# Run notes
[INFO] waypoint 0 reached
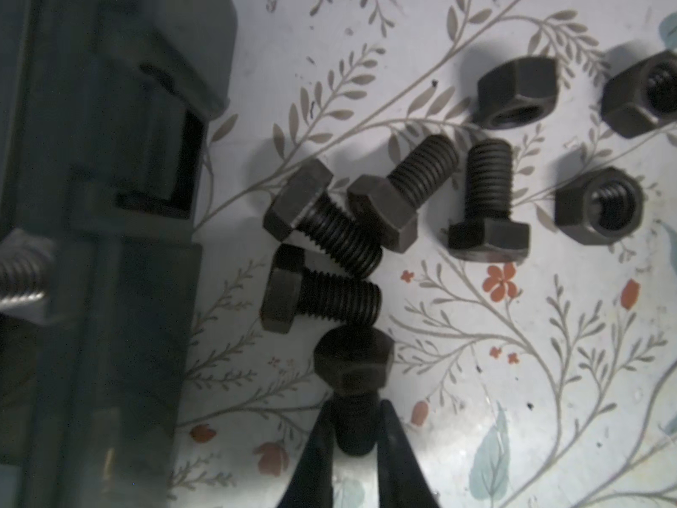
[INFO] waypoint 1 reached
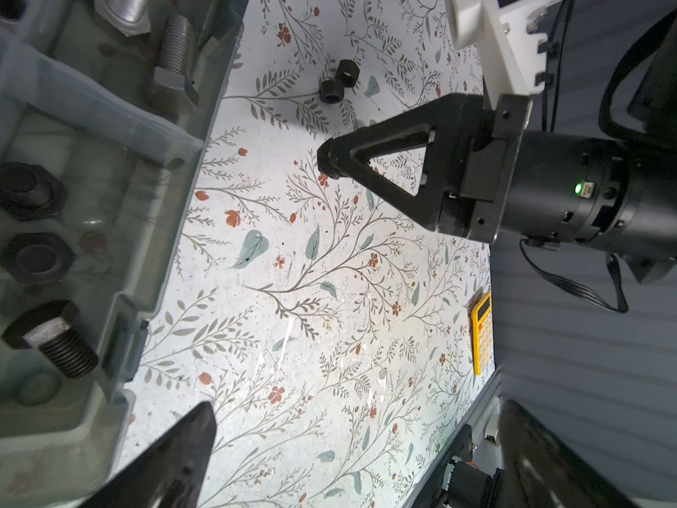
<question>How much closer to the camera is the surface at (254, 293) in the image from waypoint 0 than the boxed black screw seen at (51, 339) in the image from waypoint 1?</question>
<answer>37 mm</answer>
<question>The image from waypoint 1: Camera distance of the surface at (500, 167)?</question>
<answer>130 mm</answer>
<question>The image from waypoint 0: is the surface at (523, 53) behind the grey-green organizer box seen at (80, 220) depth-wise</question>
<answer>Yes</answer>
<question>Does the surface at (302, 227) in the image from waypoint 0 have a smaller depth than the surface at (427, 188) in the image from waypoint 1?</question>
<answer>Yes</answer>
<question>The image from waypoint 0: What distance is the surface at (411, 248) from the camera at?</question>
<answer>97 mm</answer>
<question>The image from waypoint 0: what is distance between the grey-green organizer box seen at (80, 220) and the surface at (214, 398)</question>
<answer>70 mm</answer>
